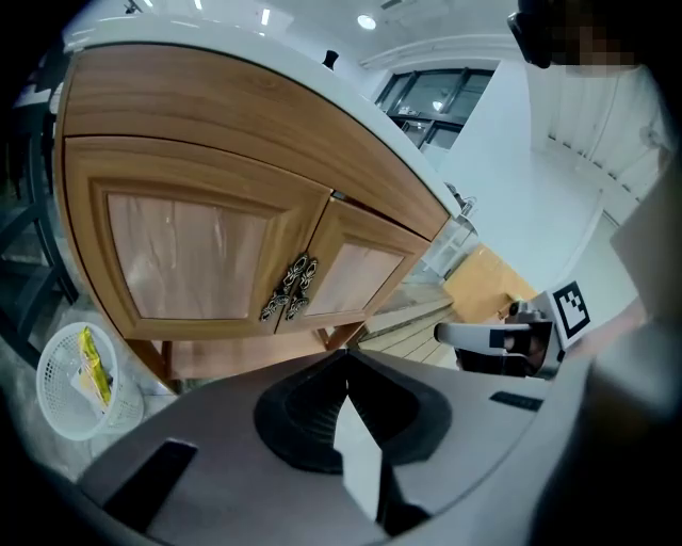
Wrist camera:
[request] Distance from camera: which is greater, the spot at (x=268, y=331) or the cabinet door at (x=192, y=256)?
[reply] The spot at (x=268, y=331) sits farther back.
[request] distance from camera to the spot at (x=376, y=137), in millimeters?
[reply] Maybe 141 mm.
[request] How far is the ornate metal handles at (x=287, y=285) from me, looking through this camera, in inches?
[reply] I'd say 8.6 in.
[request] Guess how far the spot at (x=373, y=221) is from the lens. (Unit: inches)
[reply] The spot at (x=373, y=221) sits about 8.6 in away.
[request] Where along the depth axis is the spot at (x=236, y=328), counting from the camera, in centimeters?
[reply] Depth: 23.1 cm.
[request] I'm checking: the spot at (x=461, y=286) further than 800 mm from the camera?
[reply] Yes
